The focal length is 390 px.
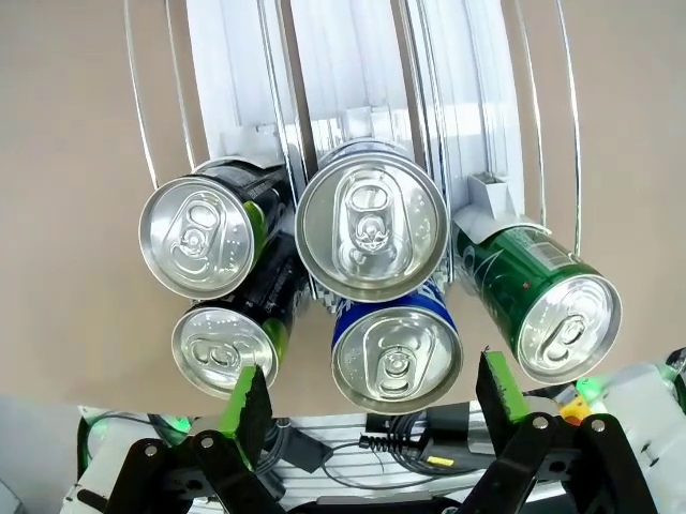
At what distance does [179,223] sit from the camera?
0.480 feet

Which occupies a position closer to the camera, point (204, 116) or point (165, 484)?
point (165, 484)

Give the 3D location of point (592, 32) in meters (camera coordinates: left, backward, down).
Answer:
(-0.186, -0.209, -0.171)

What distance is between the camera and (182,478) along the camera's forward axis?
91 millimetres

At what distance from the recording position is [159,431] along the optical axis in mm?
525

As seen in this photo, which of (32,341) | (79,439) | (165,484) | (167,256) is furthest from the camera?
(79,439)

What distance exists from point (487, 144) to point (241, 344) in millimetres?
197

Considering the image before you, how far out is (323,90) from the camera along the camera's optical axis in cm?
23.5

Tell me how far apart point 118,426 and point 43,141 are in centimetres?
47.3

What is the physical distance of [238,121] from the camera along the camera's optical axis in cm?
24.4

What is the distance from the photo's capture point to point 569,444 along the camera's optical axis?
0.275 feet

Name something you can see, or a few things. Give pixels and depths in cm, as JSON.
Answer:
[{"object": "blue can", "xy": [394, 359], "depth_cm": 14.4}, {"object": "green can", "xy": [564, 321], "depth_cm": 13.6}]

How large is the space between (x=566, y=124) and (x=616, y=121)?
4.9 cm

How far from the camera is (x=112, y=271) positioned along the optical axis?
0.973 feet

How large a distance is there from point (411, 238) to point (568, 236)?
0.208 m

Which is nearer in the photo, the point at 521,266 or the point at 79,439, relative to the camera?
the point at 521,266

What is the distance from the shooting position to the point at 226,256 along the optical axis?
0.496 ft

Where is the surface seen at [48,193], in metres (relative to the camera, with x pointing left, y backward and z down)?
(0.263, -0.273, -0.061)
